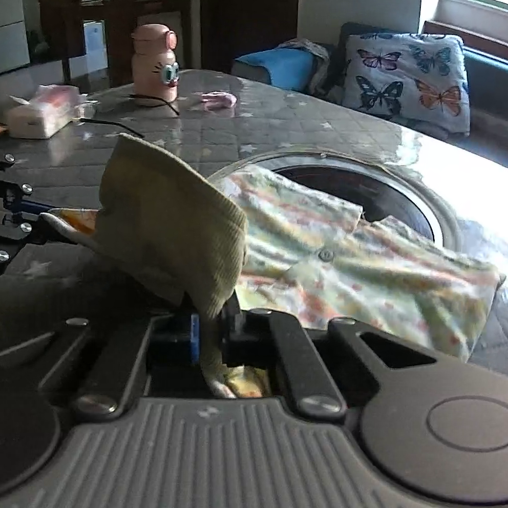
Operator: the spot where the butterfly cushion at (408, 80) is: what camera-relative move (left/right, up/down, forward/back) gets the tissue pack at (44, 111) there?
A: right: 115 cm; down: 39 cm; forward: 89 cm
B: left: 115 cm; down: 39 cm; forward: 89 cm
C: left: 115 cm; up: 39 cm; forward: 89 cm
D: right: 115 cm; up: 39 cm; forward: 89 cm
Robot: D
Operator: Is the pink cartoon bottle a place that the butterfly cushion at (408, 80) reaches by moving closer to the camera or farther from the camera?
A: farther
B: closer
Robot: B
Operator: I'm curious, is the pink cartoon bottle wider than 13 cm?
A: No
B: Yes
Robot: A
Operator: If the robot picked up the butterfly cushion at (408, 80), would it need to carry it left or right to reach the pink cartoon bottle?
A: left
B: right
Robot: A
